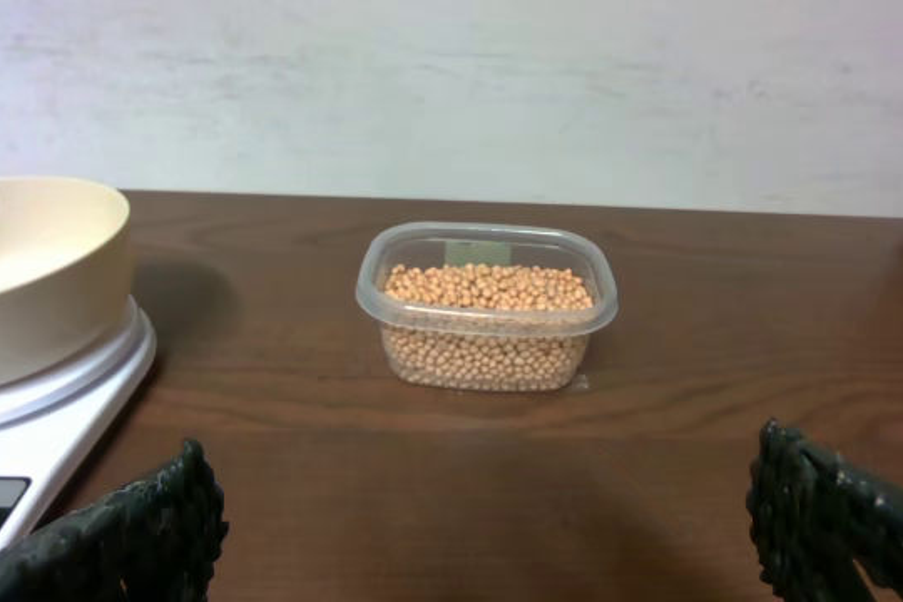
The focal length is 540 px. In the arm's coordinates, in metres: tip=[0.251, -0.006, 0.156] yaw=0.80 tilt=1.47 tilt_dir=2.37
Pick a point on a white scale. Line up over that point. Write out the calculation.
White scale: pixel (27, 450)
Spot straight below the gripper: below the picture
Offset right in the picture ≈ -0.218 m
Offset up in the picture ≈ 0.127 m
Picture right, in the arm's axes = (cos(yaw), sin(yaw)) = (cos(0.80), sin(0.80)) = (0.697, 0.717)
Picture up, in the arm's axes = (-sin(yaw), cos(yaw)) = (-0.717, 0.697)
Move = offset right · picture right + offset up · picture up = -0.218 · (0.697, 0.717) + 0.127 · (-0.717, 0.697) = (-0.243, -0.068) m
Target = tip + move = (0.251, -0.006) + (-0.243, -0.068) = (0.008, -0.074) m
Length of the move = √((-0.243)² + (-0.068)²) = 0.252 m
Lined up before the move (within 0.02 m)? 0.252 ≥ 0.02, so no
